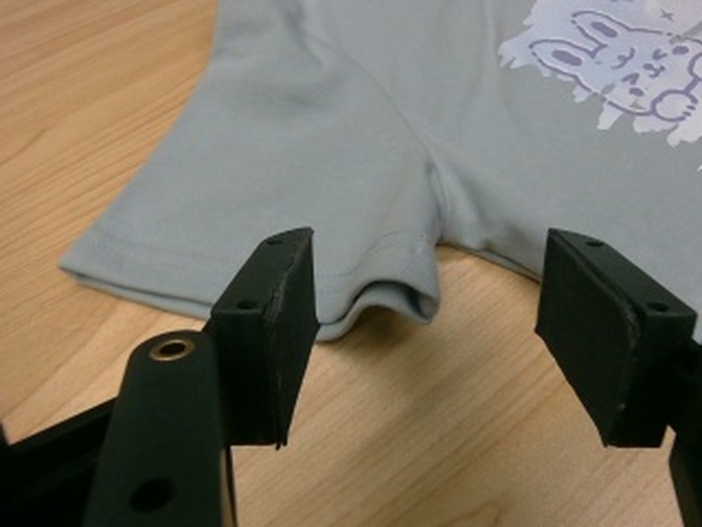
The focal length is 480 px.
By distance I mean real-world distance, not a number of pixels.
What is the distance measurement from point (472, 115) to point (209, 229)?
0.111 m

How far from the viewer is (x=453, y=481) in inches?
4.73

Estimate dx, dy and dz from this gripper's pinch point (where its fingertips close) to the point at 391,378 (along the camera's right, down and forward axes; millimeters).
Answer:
(-7, 31, 27)

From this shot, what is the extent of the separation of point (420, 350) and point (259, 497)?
0.058 meters

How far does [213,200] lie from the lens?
0.183 m

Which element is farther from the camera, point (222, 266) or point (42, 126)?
point (42, 126)

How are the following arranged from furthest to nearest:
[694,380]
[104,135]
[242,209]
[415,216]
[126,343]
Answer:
[104,135]
[242,209]
[126,343]
[415,216]
[694,380]

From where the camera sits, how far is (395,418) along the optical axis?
0.430 feet

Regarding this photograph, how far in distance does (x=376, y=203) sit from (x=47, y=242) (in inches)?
4.81

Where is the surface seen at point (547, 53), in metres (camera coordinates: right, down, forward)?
(0.087, -0.093, 0.203)

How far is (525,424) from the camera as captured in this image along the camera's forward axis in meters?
0.125

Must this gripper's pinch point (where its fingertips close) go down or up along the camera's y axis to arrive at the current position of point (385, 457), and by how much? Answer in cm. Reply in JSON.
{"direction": "down", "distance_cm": 5.0}

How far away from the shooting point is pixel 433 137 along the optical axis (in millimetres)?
184

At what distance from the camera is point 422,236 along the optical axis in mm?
129

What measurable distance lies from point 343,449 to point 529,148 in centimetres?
12.6

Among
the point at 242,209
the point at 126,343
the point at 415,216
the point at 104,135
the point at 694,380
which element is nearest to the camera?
the point at 694,380

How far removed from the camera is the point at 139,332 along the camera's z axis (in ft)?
0.519

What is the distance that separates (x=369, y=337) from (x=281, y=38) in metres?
0.143

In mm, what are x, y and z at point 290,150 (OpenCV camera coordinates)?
(-24, -45, 194)

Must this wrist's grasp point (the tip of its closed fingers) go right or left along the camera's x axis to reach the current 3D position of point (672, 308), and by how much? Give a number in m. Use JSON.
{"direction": "right", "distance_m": 0.031}

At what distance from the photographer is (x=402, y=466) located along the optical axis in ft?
0.407

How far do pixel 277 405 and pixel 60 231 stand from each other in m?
0.147

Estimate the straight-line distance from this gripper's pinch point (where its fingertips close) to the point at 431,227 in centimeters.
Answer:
2.9

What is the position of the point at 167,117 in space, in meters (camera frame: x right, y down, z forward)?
(-0.080, -0.064, 0.216)

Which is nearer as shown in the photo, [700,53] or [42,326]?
[42,326]

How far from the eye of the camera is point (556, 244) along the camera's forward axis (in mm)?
97
